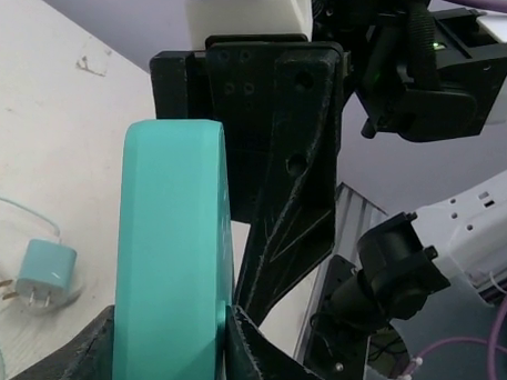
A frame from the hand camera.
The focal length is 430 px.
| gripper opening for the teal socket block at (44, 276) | 1.6 inches |
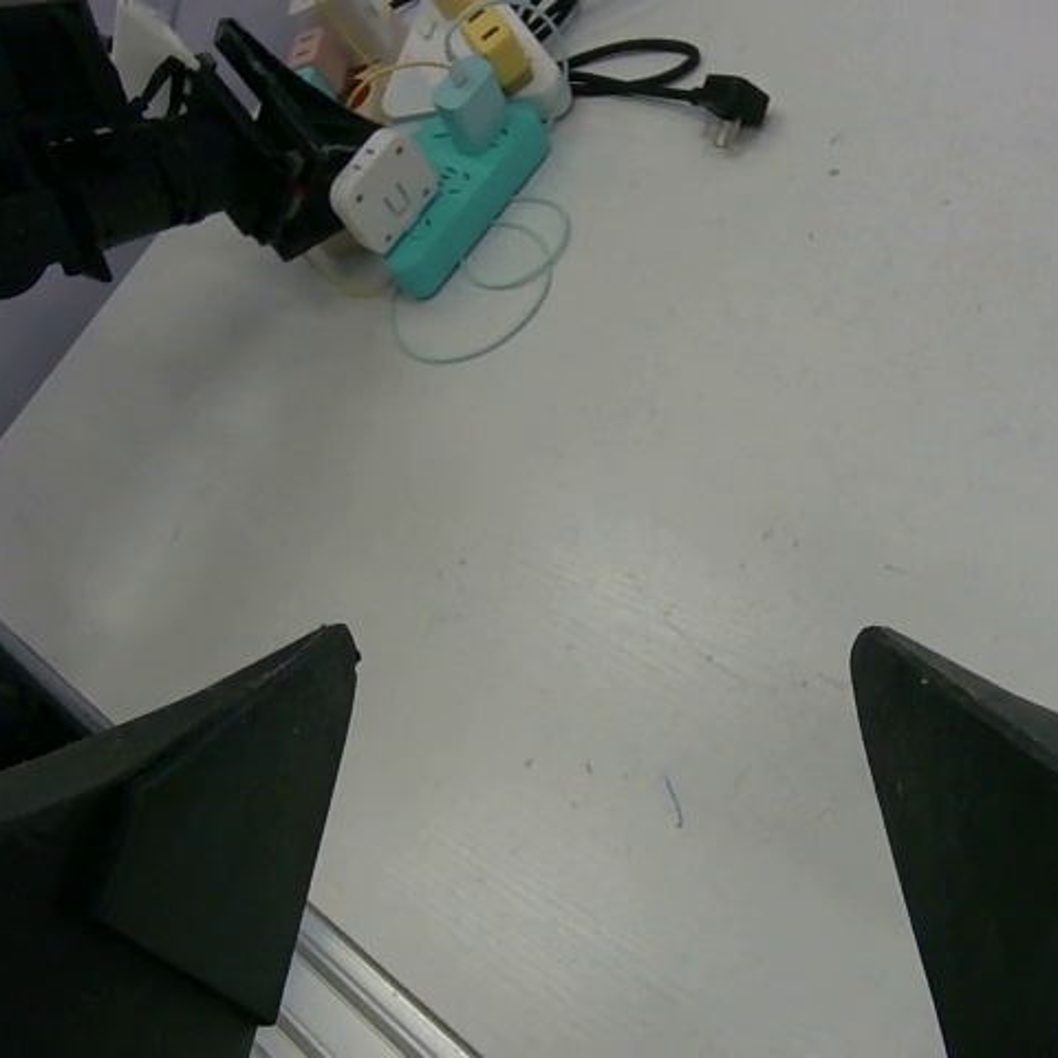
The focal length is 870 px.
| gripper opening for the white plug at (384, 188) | 2.7 inches |
